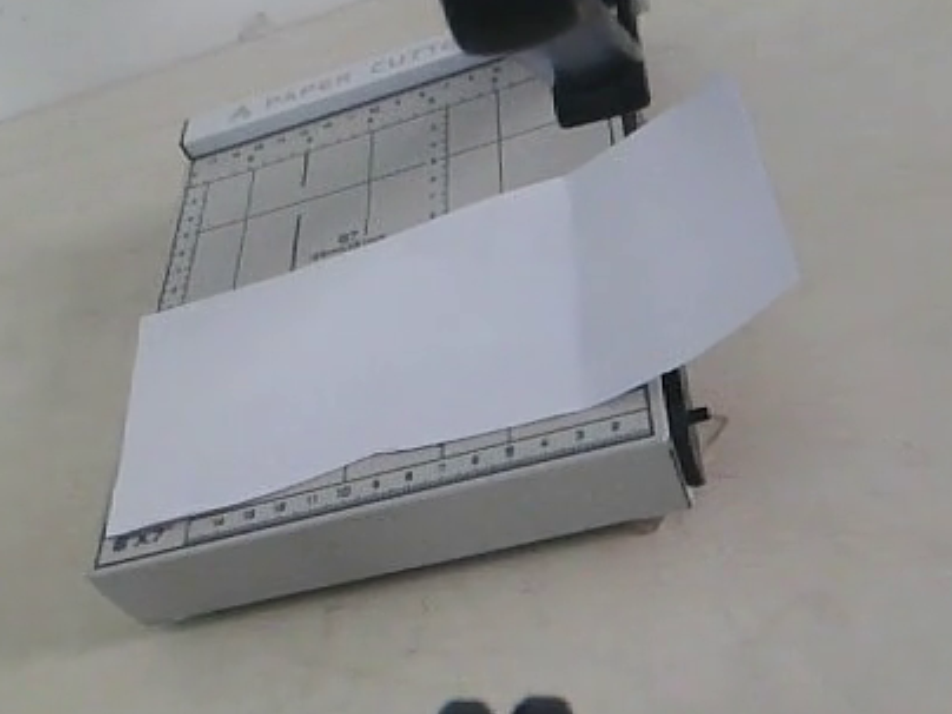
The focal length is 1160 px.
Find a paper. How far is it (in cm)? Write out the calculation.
Location: (554, 295)
Edges: (121, 464), (773, 195)
Size in pixels = sqrt((773 - 121)^2 + (464 - 195)^2) = 705 px
Physical size: about 21.4 cm
Distance from the camera = focal length * physical size / size in pixels = 1160 * 21.4 / 705 = 35.2 cm
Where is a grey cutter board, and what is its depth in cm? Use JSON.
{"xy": [314, 168], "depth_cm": 44.1}
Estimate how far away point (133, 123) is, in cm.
59.4
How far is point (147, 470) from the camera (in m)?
0.364
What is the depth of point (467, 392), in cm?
33.9
